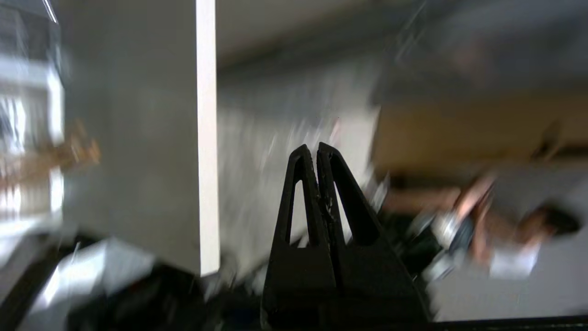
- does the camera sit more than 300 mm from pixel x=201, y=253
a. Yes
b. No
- b.
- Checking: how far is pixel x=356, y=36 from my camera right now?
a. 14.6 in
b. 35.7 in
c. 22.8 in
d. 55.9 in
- c.
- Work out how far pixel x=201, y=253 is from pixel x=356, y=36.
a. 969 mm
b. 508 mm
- b.
